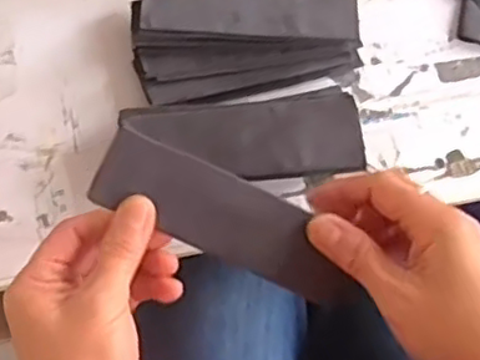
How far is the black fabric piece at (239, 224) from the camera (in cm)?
39.9
